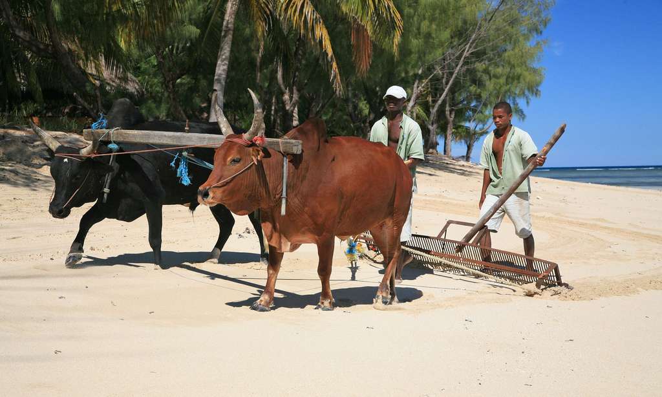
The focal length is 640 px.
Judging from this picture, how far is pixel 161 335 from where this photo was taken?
4699 mm

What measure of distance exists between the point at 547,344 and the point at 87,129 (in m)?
5.09

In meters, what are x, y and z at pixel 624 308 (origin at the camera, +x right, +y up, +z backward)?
(2.81, -1.05, -6.14)

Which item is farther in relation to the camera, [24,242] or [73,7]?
[73,7]

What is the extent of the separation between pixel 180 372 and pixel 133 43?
16.3 metres

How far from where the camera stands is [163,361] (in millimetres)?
4121

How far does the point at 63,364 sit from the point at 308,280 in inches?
147

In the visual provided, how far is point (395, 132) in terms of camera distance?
739cm

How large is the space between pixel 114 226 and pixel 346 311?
19.8ft

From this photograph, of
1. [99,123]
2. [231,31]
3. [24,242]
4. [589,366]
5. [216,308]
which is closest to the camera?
[589,366]

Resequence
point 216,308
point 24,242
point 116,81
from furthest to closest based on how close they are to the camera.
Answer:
point 116,81 → point 24,242 → point 216,308

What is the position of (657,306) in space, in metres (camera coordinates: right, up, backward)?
(3.17, -1.05, -6.25)

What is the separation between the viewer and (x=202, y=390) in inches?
144

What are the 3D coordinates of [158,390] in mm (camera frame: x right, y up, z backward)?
(-968, -1081, -3615)

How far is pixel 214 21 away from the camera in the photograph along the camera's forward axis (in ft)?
59.5

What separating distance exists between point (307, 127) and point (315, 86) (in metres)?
19.3

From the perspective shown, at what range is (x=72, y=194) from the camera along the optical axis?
275 inches

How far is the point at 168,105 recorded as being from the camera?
74.5ft

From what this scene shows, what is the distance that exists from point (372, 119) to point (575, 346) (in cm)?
2702

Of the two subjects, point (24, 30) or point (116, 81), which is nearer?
point (24, 30)

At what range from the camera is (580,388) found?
3982 mm

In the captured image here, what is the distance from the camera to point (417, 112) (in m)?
36.0

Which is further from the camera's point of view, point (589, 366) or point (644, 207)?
point (644, 207)
